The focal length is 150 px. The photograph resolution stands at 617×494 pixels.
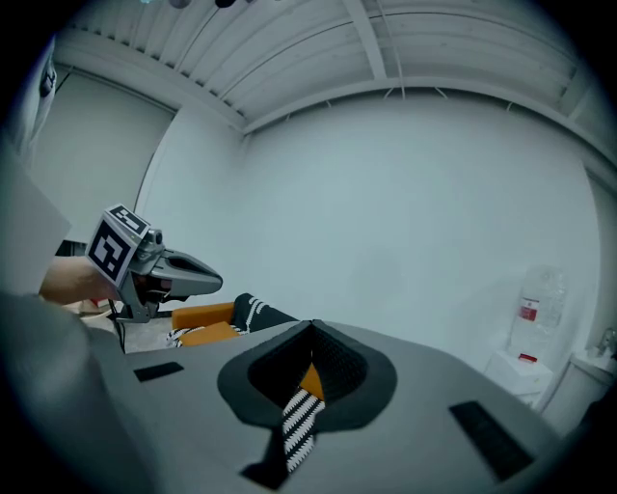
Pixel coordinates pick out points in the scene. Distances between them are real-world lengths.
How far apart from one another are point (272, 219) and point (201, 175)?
1.06m

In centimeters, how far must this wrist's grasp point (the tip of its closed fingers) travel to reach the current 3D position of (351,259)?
78.1

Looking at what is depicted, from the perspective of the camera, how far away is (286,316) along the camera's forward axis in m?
1.00

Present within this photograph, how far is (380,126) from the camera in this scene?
838mm

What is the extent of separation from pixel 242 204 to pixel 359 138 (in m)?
1.25

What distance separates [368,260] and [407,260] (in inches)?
8.34

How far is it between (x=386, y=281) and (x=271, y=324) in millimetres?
851

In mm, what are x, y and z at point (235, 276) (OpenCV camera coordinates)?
(-757, 316, 1346)

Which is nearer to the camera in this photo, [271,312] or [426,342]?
[426,342]

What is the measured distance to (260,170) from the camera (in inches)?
54.06

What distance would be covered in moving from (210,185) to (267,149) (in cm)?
77.1

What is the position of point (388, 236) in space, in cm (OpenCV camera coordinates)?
(43.1, -4.5, 76.3)

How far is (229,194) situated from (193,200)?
446 mm

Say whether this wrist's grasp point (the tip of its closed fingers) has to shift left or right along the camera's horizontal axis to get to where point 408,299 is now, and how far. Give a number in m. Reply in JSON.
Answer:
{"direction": "right", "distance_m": 0.522}

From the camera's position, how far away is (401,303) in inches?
26.73

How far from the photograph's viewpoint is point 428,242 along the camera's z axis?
0.65 m

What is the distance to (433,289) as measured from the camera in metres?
0.61

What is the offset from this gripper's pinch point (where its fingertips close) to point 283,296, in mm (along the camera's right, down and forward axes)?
(-199, 336, 942)

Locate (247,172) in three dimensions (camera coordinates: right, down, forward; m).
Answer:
(-0.733, -0.832, 1.488)

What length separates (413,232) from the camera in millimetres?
699

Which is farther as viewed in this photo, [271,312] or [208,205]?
[208,205]

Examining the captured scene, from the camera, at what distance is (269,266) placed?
3.760 ft

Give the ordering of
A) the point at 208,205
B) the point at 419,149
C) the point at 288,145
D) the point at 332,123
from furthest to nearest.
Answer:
the point at 208,205
the point at 288,145
the point at 332,123
the point at 419,149

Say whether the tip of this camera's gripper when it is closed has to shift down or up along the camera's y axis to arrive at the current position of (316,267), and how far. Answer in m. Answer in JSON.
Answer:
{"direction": "down", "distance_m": 0.098}

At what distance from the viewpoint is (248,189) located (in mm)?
1421

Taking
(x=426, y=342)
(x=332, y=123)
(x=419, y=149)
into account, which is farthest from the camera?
(x=332, y=123)
